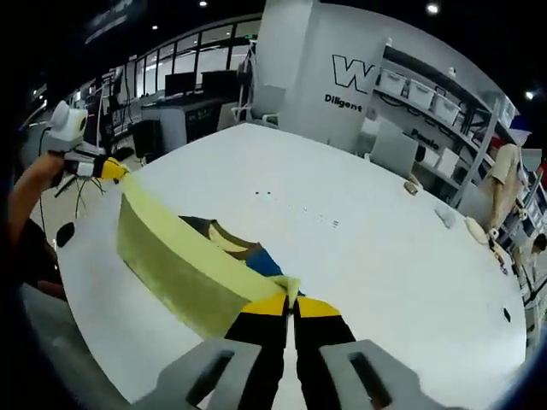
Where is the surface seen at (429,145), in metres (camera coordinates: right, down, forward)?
(2.016, -0.953, 1.752)

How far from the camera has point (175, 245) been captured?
142 millimetres

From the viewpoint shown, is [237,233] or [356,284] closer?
[356,284]

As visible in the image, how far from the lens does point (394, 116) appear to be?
5.885 feet

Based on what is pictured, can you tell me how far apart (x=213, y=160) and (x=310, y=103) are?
85.44 inches

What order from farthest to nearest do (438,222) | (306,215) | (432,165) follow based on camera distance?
(432,165)
(438,222)
(306,215)

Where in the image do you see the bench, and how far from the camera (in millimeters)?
[385, 257], 393 millimeters

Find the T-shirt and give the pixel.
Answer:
[184,273]

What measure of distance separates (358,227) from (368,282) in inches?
6.53

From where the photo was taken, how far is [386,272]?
0.359m

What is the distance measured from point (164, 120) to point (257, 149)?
1934mm

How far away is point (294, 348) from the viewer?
0.227 meters

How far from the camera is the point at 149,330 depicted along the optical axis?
191 mm

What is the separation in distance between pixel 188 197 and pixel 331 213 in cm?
39.5

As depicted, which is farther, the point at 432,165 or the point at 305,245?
the point at 432,165

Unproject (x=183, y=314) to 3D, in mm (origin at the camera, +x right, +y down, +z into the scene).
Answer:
(-154, 155, 215)

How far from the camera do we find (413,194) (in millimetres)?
684

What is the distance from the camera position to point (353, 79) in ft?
5.720

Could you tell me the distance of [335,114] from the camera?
7.023 feet
